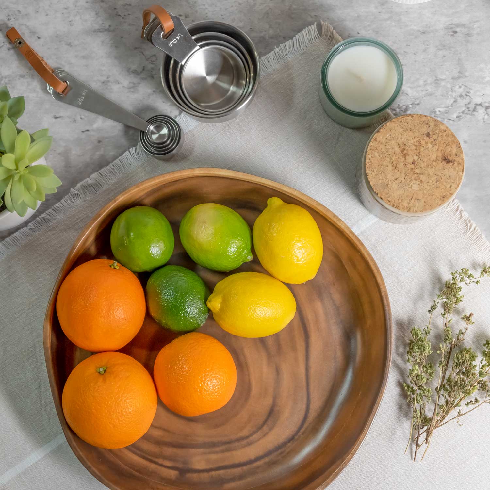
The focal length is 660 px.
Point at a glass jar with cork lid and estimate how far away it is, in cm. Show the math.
Pixel: (409, 169)
Opposite edges: (371, 212), (447, 127)
Size in the image = √((447 − 371)² + (212 − 127)²) = 114 px
True size ≈ 9.4 cm
Distance from the camera = focal length × true size ÷ size in the image = 660 × 9.4 ÷ 114 = 54.4 cm
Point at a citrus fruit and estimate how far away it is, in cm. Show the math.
Pixel: (109, 400)
Opposite edges: (105, 352), (113, 448)
Size in the image = √((113 − 105)² + (448 − 352)²) = 96 px
True size ≈ 7.5 cm
Distance from the camera = focal length × true size ÷ size in the image = 660 × 7.5 ÷ 96 = 51.6 cm
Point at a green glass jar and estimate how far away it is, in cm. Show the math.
Pixel: (342, 110)
Opposite edges: (343, 125), (374, 39)
Size in the image = √((374 − 343)² + (125 − 39)²) = 91 px
True size ≈ 8.0 cm
Distance from the camera = focal length × true size ÷ size in the image = 660 × 8.0 ÷ 91 = 58.0 cm
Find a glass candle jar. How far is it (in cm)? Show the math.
Pixel: (360, 81)
Opposite edges: (340, 124), (378, 41)
Size in the image = √((378 − 340)² + (124 − 41)²) = 91 px
True size ≈ 8.0 cm
Distance from the camera = focal length × true size ÷ size in the image = 660 × 8.0 ÷ 91 = 58.0 cm
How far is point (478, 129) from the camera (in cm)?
62.8
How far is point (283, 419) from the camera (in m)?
0.57
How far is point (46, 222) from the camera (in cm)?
60.8
